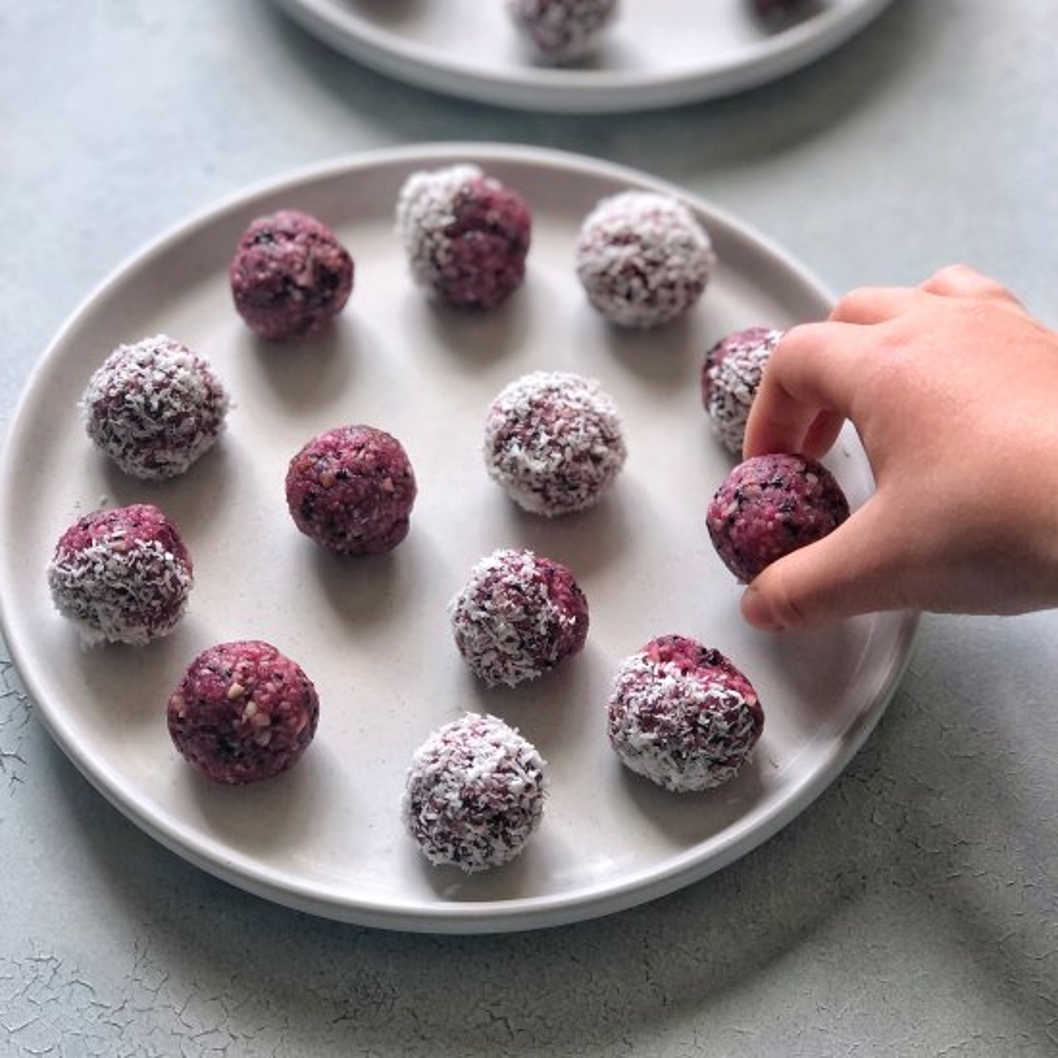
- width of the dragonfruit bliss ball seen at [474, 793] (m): 0.032
